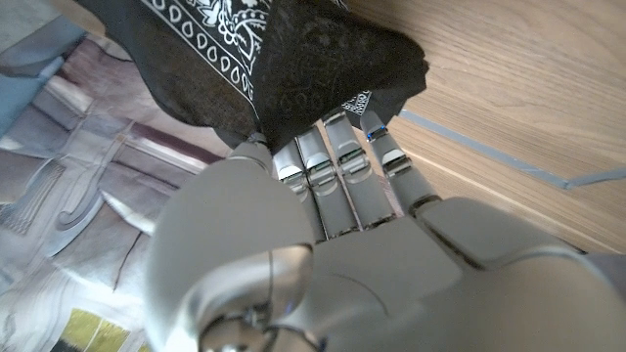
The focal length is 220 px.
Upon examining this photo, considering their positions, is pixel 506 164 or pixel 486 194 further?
pixel 486 194

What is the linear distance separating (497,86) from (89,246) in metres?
0.844

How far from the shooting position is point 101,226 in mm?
559

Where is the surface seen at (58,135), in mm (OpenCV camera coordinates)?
(-755, -128, 657)

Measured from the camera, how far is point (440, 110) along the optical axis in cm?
30.1

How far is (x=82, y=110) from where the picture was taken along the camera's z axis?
2.241 ft

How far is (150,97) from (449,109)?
771mm

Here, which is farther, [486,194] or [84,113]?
[84,113]

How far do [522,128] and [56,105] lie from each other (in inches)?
43.35

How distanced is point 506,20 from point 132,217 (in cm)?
74.9

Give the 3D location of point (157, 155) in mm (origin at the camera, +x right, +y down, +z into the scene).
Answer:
(-416, -65, 603)

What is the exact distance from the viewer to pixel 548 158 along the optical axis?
0.287 m

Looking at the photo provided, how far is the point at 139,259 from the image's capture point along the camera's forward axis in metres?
0.514

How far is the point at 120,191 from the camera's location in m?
0.583

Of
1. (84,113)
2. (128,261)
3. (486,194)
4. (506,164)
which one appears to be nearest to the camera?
(506,164)

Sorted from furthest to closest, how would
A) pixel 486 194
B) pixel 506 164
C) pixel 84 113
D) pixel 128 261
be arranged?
pixel 84 113 > pixel 128 261 > pixel 486 194 > pixel 506 164

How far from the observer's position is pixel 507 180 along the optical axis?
36.2 cm

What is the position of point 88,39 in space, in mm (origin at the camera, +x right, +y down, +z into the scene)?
(-701, -416, 694)

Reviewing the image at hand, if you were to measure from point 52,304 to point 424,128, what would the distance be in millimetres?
880

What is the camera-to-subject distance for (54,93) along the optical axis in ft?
2.127

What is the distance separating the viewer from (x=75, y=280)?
1.684 feet

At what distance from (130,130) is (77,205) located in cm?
22.5

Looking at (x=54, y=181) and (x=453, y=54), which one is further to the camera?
(x=54, y=181)
